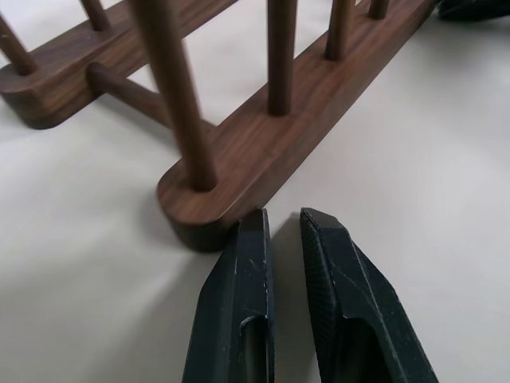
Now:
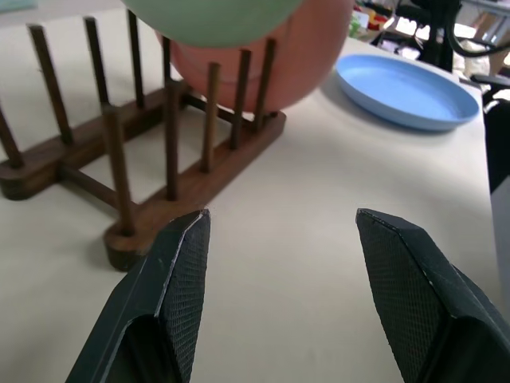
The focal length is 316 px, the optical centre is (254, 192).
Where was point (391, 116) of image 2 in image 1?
out of view
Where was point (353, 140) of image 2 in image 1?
out of view
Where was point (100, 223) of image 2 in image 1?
[161, 161]
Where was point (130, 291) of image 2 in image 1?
on the gripper
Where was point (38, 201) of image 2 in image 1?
[71, 129]
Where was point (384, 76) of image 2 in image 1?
out of view
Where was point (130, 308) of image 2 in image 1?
on the gripper
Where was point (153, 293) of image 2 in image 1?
on the gripper
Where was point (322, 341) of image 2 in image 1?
out of view
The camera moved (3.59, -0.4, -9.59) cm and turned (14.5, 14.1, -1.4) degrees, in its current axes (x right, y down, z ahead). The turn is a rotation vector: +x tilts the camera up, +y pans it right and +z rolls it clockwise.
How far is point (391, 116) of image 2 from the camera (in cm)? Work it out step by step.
Same point in image 1: out of view, so can't triangulate
Depth: about 37.2 cm
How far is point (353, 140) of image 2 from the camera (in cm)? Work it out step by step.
Same point in image 1: out of view, so can't triangulate
Depth: about 33.9 cm
